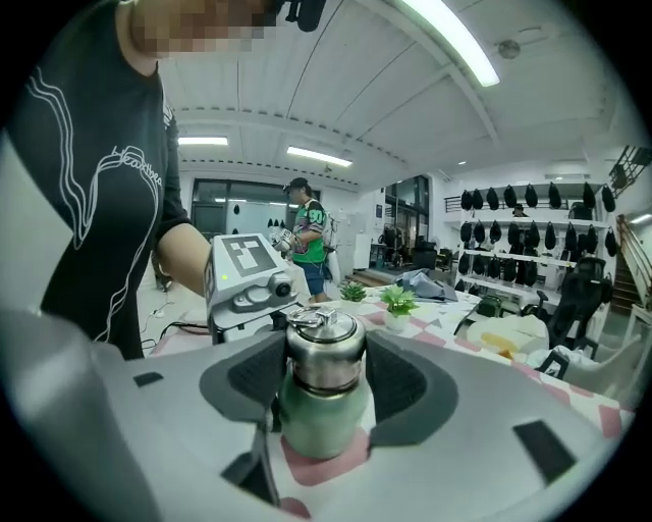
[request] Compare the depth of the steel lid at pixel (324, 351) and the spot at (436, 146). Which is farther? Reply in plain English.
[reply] Measured from the camera, the farther of the steel lid at pixel (324, 351) and the spot at (436, 146) is the spot at (436, 146).
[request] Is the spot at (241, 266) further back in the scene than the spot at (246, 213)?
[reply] no
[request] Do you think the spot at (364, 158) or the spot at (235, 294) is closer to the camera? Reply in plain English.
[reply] Comparing how far the spot at (364, 158) and the spot at (235, 294) are from the camera, the nearer is the spot at (235, 294).
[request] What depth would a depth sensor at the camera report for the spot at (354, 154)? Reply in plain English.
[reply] The spot at (354, 154) lies at roughly 9.2 ft from the camera.
